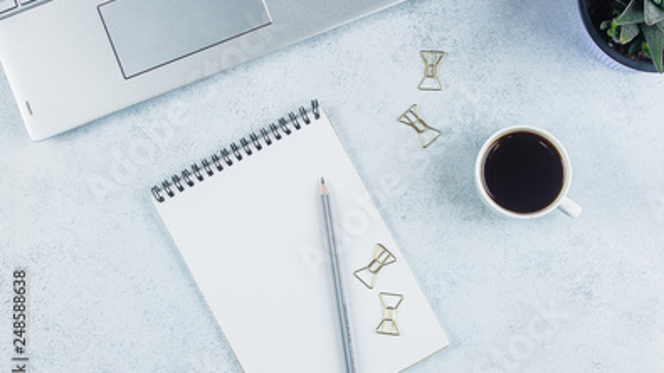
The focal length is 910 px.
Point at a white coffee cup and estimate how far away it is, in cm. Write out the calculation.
Position in the image: (565, 175)
Edges: (479, 152), (580, 207)
Size in pixels = √((580 − 479)² + (207 − 152)²) = 115 px
Actual size ≈ 8.4 cm
Depth = focal length × actual size ÷ size in pixels = 910 × 8.4 ÷ 115 = 66.5 cm
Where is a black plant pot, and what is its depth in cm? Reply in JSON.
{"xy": [602, 36], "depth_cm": 64.2}
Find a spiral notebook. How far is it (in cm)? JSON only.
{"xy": [289, 266], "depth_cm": 70.0}
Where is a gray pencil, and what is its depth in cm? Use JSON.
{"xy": [340, 296], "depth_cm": 69.1}
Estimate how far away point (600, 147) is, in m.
0.707
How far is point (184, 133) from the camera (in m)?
0.703
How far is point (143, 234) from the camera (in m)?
0.704
